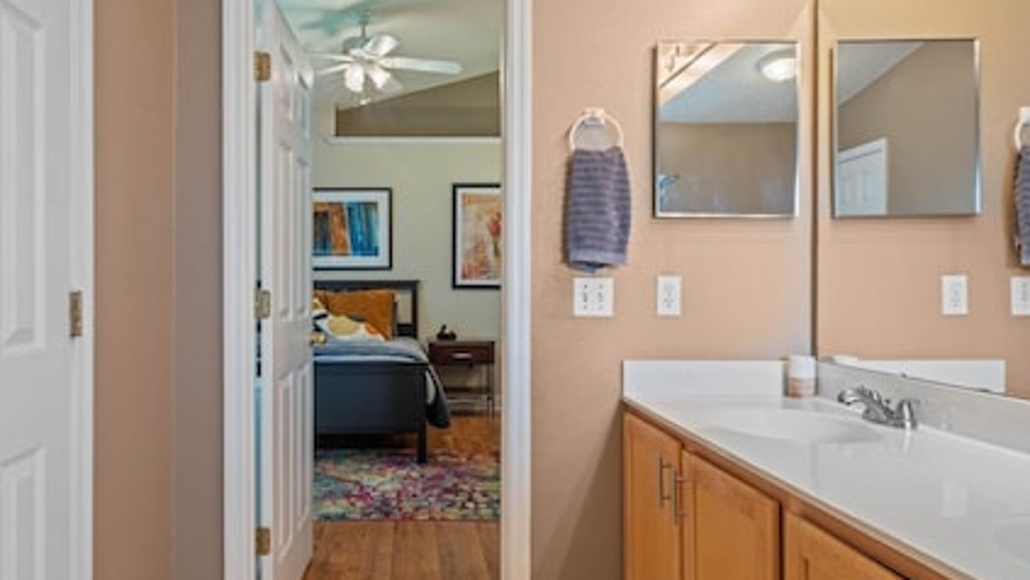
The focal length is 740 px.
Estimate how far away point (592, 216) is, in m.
2.158
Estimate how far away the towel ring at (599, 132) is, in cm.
222.9
